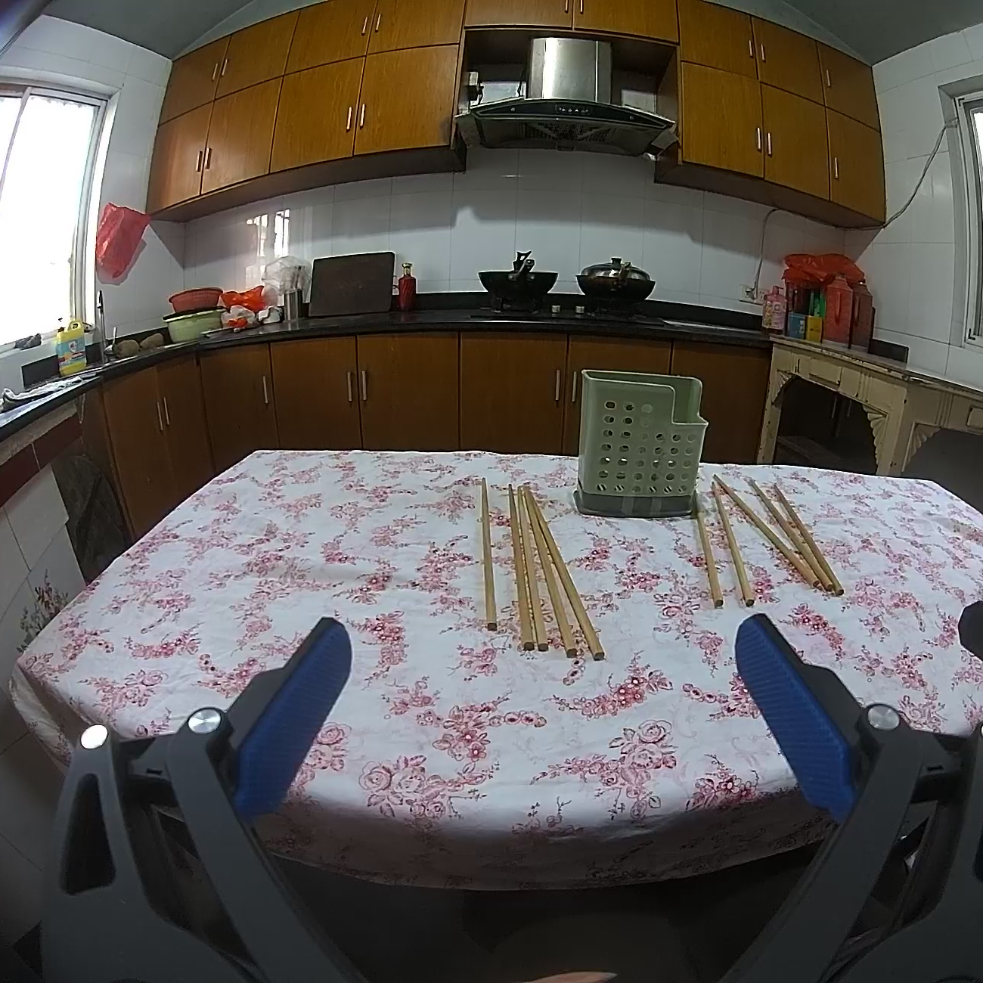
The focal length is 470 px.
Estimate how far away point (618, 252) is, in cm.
193.9
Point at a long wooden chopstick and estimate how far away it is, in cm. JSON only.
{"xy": [746, 588], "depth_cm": 36.3}
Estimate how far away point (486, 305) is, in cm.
200.7
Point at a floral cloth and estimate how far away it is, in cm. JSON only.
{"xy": [465, 759], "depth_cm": 21.5}
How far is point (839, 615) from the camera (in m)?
0.331
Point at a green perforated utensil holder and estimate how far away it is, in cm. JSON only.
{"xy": [642, 424], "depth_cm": 45.3}
